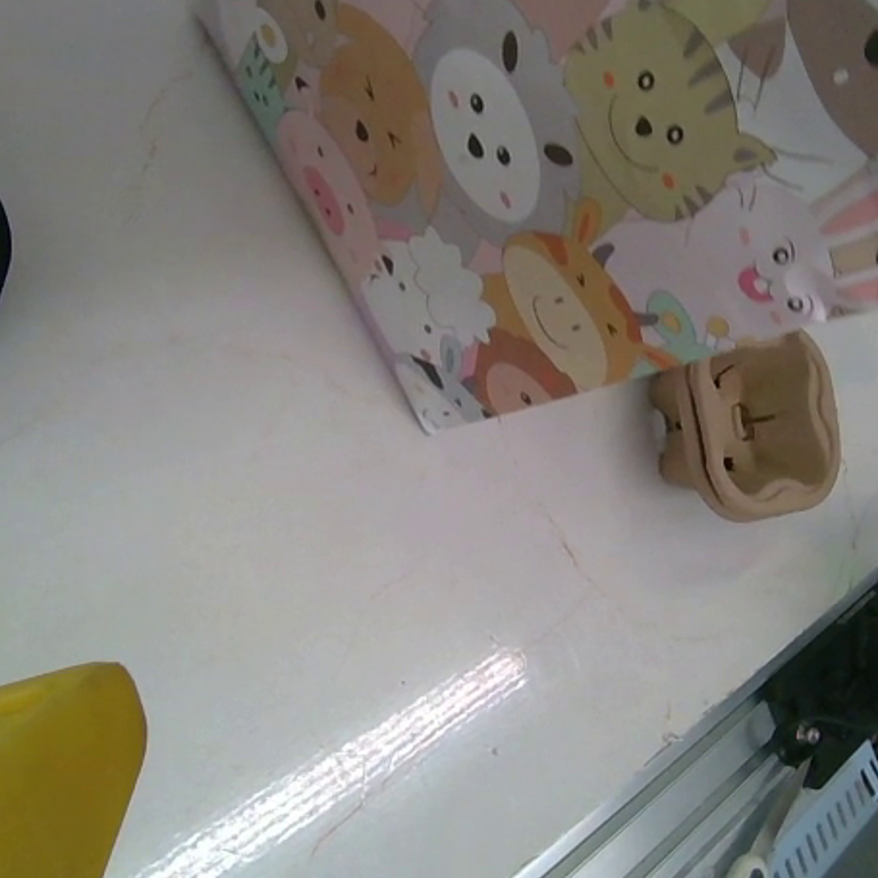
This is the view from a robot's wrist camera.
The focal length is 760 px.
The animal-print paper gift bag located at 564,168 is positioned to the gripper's right.
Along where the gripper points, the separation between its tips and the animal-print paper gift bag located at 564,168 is 5.6 in.
